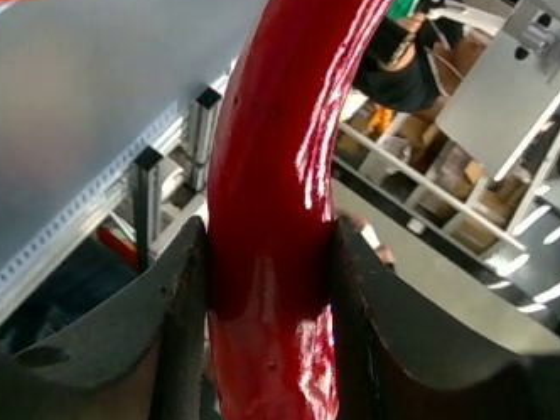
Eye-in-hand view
Query: Tell me if the spot at (x=95, y=32) is beyond 70 cm from the camera.
Result: no
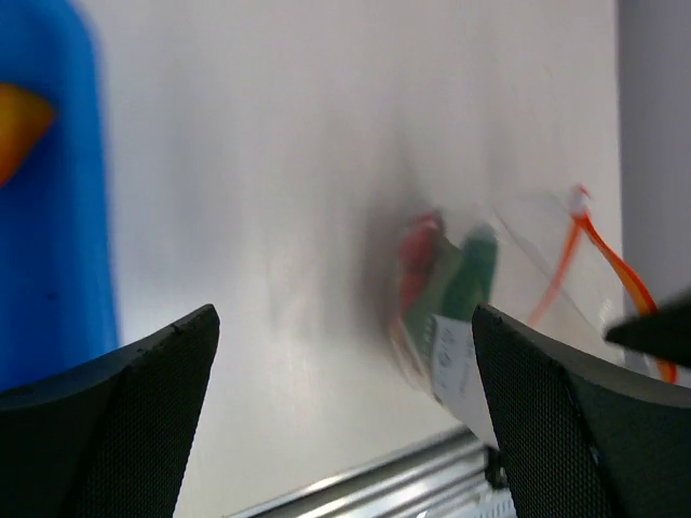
Query: Tell me if the spot at (x=243, y=166) is beyond 60 cm from the camera.
Result: no
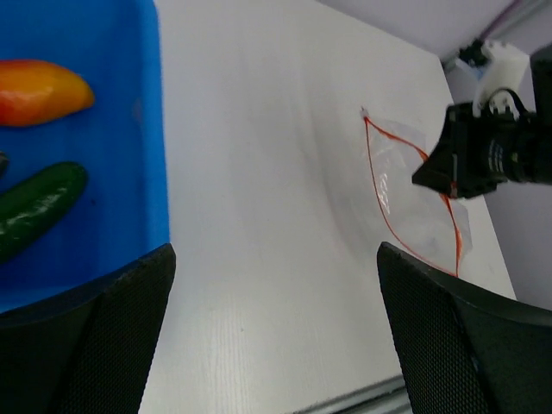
Query: Tell me if the spot at (x=262, y=65) is beyond 100 cm from the camera.
Result: no
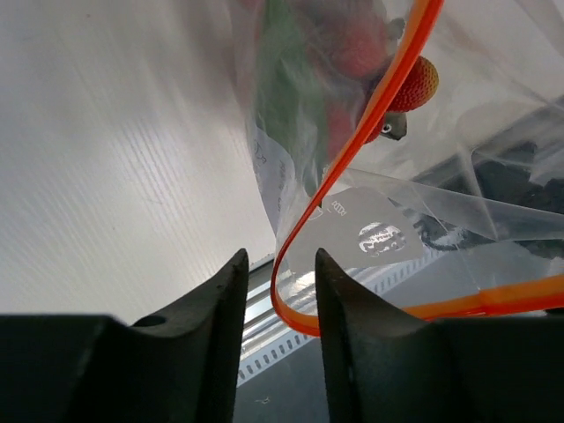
Query: Tell me if the spot at (x=347, y=397) is beyond 4 cm from the camera.
Result: yes
